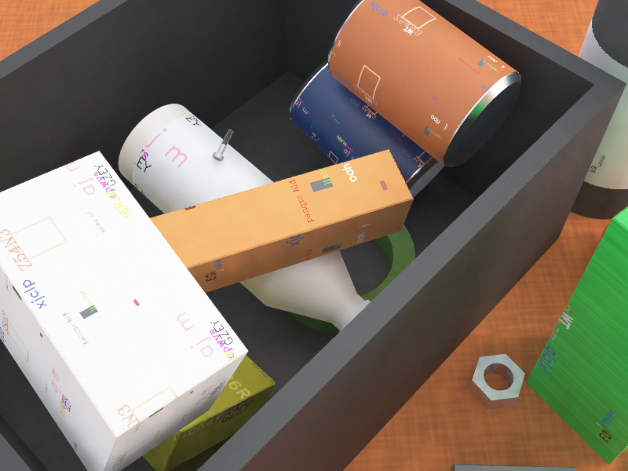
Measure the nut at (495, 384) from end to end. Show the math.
Physical size ≈ 4.0 cm
Edges: (487, 409), (506, 354)
Apparent size = √((506 - 487)² + (409 - 354)²) = 58 px
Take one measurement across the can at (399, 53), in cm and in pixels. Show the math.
Physical size ≈ 12.4 cm
Edges: (347, 12), (495, 130)
Apparent size = √((495 - 347)² + (130 - 12)²) = 189 px
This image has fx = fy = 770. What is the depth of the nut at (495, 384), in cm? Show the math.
Distance from the camera = focal length × physical size / apparent size = 770 × 4.0 / 58 = 53.1 cm
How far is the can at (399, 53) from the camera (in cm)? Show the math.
Distance from the camera = focal length × physical size / apparent size = 770 × 12.4 / 189 = 50.5 cm
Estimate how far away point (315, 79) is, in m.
0.553
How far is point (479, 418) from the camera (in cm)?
52.7
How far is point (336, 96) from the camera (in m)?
0.550
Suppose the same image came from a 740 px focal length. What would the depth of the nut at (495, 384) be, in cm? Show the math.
Distance from the camera = focal length × physical size / apparent size = 740 × 4.0 / 58 = 51.0 cm
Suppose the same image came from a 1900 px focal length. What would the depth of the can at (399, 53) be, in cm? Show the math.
Distance from the camera = focal length × physical size / apparent size = 1900 × 12.4 / 189 = 124.7 cm
